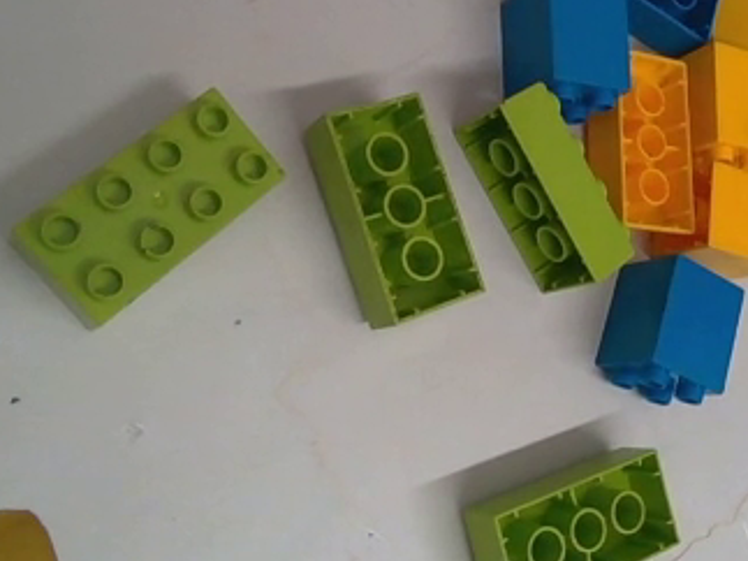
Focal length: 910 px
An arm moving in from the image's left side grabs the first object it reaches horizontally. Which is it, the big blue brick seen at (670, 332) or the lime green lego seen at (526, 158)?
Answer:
the lime green lego
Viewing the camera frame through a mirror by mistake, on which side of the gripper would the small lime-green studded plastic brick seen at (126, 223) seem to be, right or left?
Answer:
right
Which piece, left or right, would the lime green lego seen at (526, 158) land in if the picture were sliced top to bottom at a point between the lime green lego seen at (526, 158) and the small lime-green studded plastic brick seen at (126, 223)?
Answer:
right
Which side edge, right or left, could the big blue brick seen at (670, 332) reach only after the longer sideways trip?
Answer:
left
